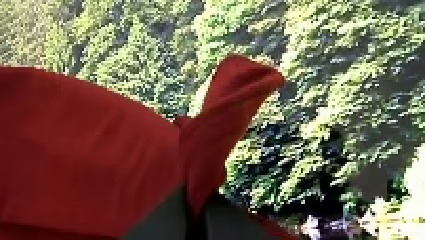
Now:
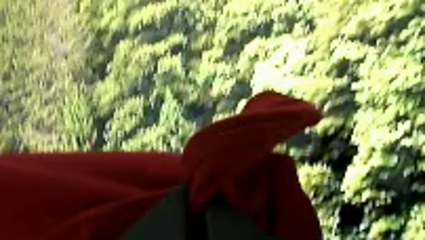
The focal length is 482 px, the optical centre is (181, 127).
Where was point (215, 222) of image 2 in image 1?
on the gripper
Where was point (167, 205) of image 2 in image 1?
on the gripper
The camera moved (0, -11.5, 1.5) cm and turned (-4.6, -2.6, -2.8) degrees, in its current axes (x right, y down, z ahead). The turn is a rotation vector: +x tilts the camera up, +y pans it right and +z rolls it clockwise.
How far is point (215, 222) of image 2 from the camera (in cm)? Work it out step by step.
Match in image 1: it moves with the camera, so can't triangulate
Estimated depth ≈ 12.9 cm
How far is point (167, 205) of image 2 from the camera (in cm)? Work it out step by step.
Match in image 1: it moves with the camera, so can't triangulate
Estimated depth ≈ 14.0 cm
